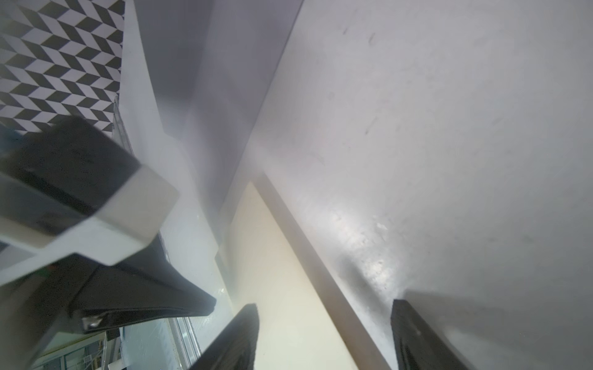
The spot at pixel x=427, y=85 has a depth from the camera of 8 cm.
In the real scene, the spot at pixel x=427, y=85 and the spot at pixel x=259, y=22 are separated by 11 cm, point to point.
The distance from the camera to the spot at pixel x=289, y=103 is 13 cm.
